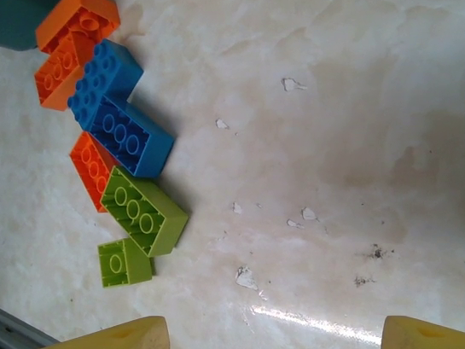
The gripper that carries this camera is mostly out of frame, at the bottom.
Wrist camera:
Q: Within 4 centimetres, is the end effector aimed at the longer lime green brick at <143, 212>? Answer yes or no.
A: No.
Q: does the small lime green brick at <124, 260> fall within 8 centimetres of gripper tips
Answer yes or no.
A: No.
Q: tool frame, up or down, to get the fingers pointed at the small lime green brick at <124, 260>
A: Down.
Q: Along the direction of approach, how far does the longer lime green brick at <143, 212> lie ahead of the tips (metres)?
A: About 0.129 metres.
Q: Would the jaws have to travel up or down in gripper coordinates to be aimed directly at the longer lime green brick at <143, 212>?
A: Down.
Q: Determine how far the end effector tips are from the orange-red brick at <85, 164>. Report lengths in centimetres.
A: About 25.0 centimetres.
